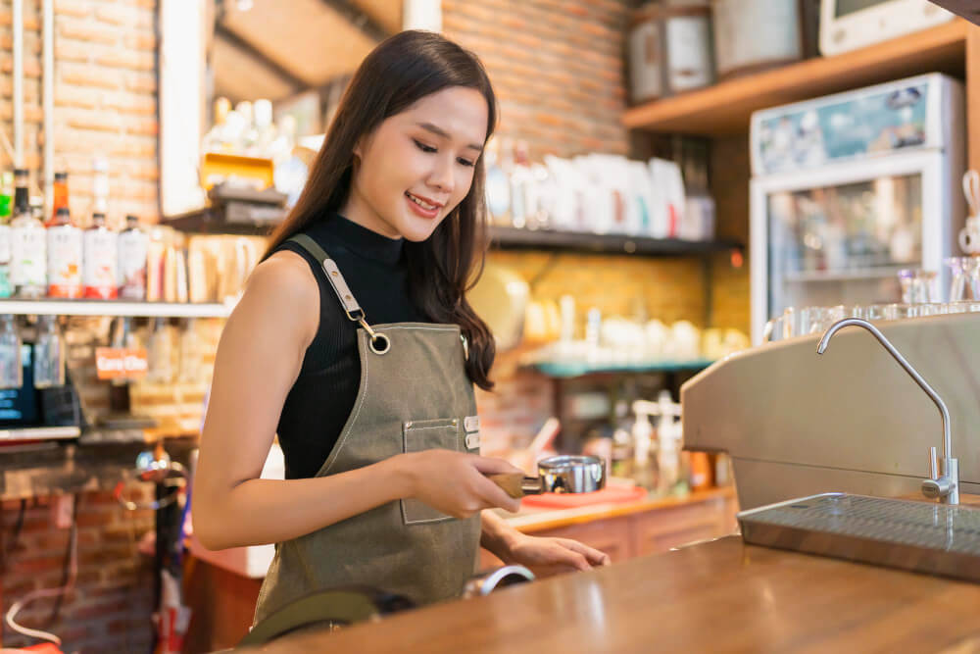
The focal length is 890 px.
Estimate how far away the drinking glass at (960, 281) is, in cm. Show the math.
Edge pixels: (962, 256), (962, 300)
Real size ≈ 8.9 cm
Apparent size = 300 − 256 = 44 px
Distance = focal length × real size / apparent size = 890 × 8.9 / 44 = 180.0 cm
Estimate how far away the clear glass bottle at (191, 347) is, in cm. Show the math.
Edge pixels: (191, 319), (190, 383)
Real size ≈ 21.1 cm
Apparent size = √((191 − 190)² + (383 − 319)²) = 64 px
Distance = focal length × real size / apparent size = 890 × 21.1 / 64 = 293.4 cm
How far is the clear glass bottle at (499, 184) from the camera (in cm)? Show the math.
Edge pixels: (493, 136), (500, 224)
Real size ≈ 37.1 cm
Apparent size = √((500 − 493)² + (224 − 136)²) = 88 px
Distance = focal length × real size / apparent size = 890 × 37.1 / 88 = 375.2 cm
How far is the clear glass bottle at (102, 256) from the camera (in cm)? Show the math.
Edge pixels: (100, 213), (100, 299)
Real size ≈ 25.7 cm
Apparent size = 299 − 213 = 86 px
Distance = focal length × real size / apparent size = 890 × 25.7 / 86 = 266.0 cm
